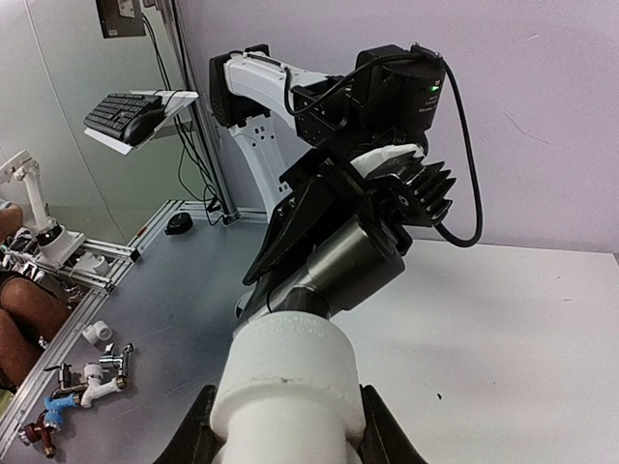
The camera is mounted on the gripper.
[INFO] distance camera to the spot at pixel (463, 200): 658mm
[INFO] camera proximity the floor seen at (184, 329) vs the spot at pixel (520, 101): the spot at pixel (520, 101)
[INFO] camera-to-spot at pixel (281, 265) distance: 202mm
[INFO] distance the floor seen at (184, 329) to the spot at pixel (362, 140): 530mm
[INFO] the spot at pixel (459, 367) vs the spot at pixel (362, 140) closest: the spot at pixel (362, 140)
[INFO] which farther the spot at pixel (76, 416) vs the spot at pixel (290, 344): the spot at pixel (76, 416)
